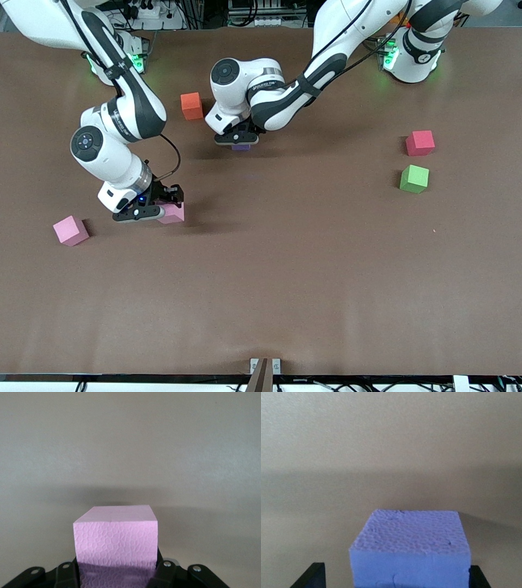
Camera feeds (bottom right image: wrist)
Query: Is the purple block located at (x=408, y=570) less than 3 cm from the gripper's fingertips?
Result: Nope.
